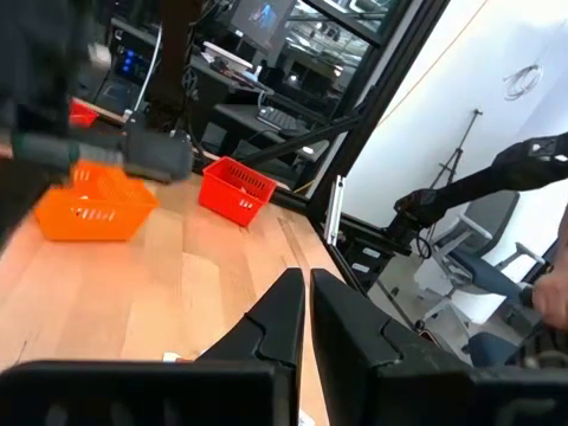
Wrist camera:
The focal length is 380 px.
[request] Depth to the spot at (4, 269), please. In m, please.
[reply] 0.307
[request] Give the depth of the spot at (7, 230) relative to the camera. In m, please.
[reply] 0.166
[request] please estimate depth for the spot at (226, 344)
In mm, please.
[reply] 63
